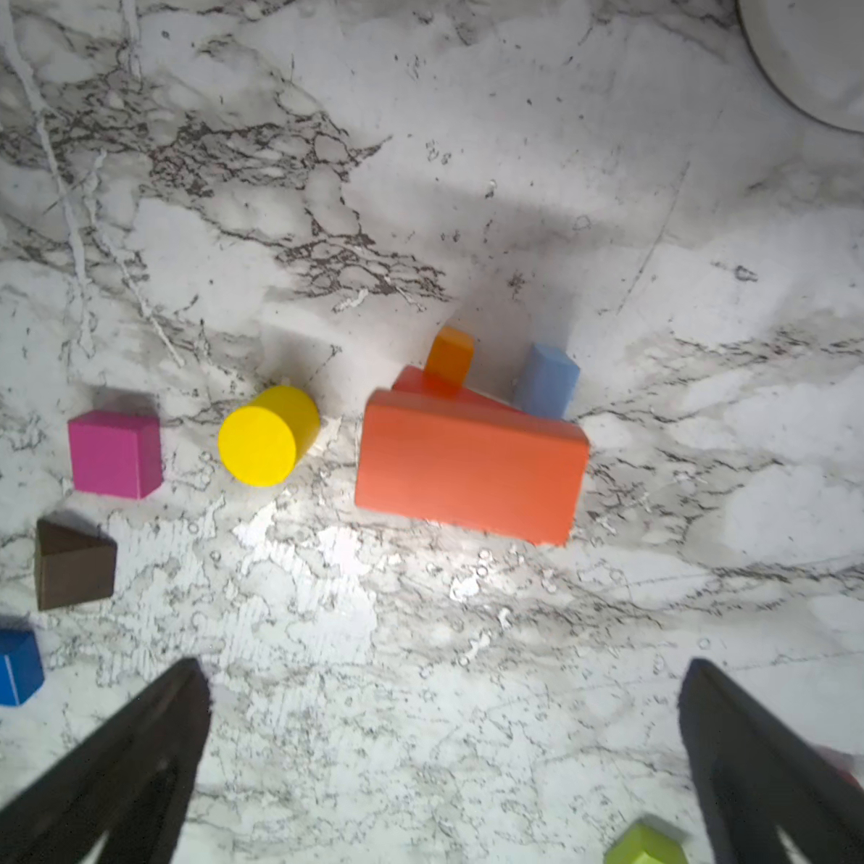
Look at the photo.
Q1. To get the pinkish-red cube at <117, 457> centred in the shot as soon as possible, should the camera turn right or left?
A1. left

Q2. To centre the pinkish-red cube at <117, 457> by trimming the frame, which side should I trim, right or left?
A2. right

